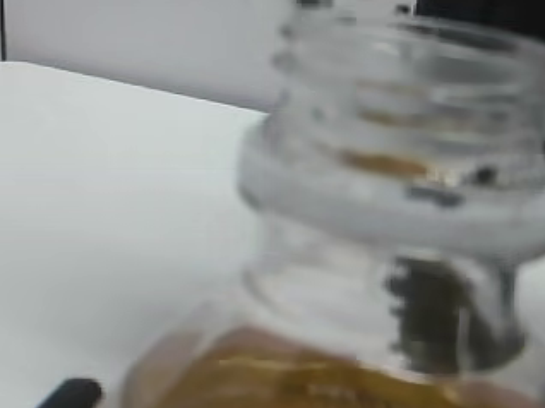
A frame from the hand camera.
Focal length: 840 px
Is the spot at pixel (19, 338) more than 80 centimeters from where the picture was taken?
no

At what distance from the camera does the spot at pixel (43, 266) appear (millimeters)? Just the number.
432

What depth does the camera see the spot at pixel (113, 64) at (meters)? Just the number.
0.714

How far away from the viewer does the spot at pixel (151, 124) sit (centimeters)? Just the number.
62.1

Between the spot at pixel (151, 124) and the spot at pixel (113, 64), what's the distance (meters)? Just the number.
0.119

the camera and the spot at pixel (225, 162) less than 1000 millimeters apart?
yes

